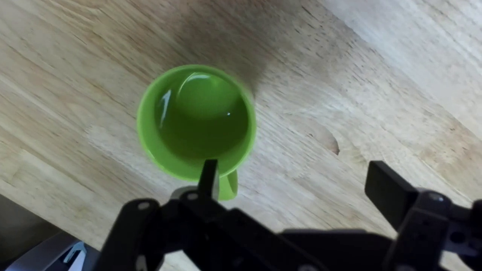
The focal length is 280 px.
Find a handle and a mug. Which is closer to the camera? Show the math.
Handle: pixel (228, 187), depth ~ 22.9 cm
Mug: pixel (202, 112), depth ~ 28.6 cm
Depths: 22.9 < 28.6
Answer: handle
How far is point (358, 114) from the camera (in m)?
0.28
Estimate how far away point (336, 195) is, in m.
0.31
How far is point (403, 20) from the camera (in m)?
0.26
